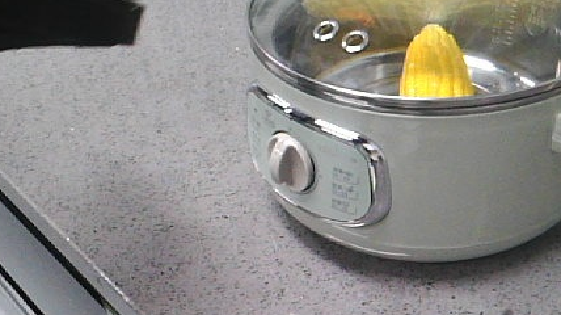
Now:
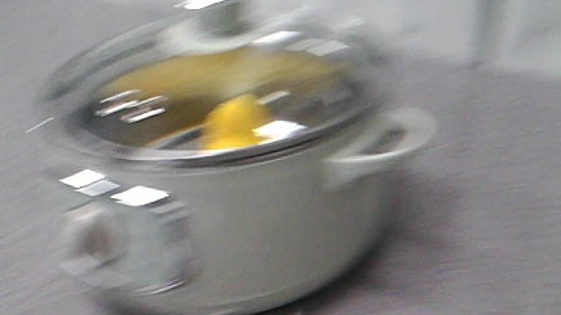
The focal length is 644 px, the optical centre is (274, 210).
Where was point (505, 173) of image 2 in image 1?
out of view
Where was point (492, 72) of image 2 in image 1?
out of view
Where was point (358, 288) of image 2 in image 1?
[549, 251]
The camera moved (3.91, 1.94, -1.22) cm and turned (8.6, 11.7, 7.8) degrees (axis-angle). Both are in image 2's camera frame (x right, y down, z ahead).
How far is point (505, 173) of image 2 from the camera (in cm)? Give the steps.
In image 1: out of view, so can't triangulate
Depth by eye ≈ 58.3 cm
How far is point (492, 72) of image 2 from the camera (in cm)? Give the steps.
In image 1: out of view, so can't triangulate
Depth by eye ≈ 74.7 cm
